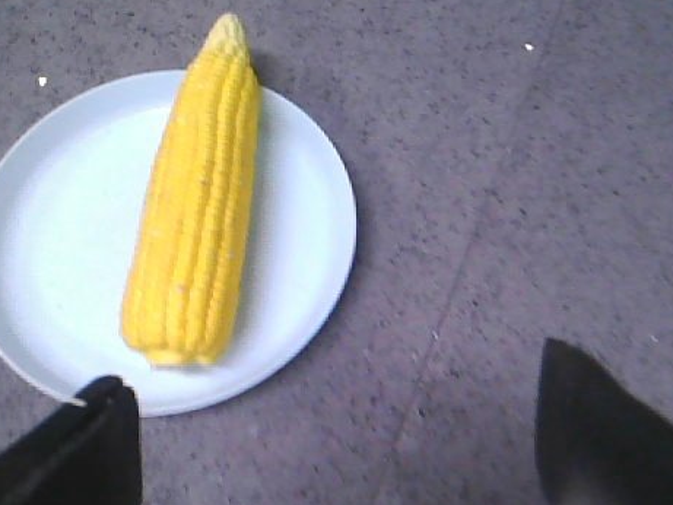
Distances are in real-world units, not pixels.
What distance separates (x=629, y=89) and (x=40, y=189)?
32.2cm

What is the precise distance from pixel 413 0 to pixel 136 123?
179 mm

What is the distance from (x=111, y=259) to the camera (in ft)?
1.172

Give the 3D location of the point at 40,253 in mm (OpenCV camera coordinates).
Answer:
(-148, 0, 358)

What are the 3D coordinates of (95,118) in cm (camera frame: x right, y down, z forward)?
(-12.8, -7.1, 37.9)

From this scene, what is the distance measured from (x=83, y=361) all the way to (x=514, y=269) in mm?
211

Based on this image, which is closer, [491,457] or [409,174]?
[491,457]

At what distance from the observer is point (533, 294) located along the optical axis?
1.158 feet

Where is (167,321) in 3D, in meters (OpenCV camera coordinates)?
(-0.070, 0.029, 0.299)

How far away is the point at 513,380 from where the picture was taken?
1.105 ft

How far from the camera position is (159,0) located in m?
0.426

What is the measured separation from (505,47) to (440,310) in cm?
16.6

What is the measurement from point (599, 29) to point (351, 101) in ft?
0.500

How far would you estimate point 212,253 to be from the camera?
1.016ft

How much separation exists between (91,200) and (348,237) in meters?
0.136

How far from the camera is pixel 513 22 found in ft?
1.376

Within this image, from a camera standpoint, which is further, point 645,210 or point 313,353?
point 645,210

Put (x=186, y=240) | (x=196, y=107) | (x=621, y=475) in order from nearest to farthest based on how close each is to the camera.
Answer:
(x=621, y=475), (x=186, y=240), (x=196, y=107)

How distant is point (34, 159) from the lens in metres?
0.368

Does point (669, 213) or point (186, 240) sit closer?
point (186, 240)

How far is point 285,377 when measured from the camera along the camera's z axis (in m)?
0.337

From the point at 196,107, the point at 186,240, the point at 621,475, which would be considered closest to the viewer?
the point at 621,475

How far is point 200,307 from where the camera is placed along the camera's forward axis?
0.990 feet
